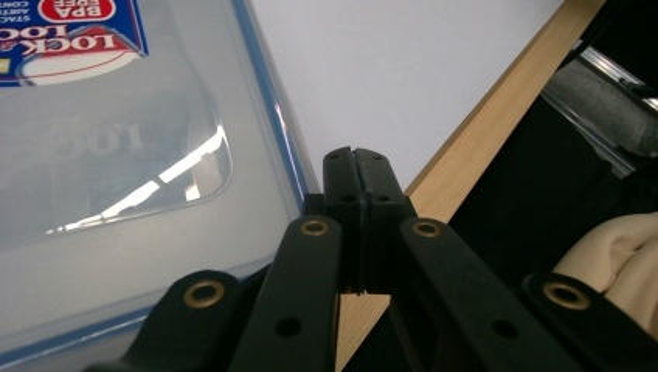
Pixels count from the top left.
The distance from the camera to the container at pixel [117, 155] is 15.5 centimeters.
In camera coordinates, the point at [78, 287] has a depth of 13.0 centimeters.
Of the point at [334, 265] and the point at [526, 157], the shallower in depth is the point at [334, 265].
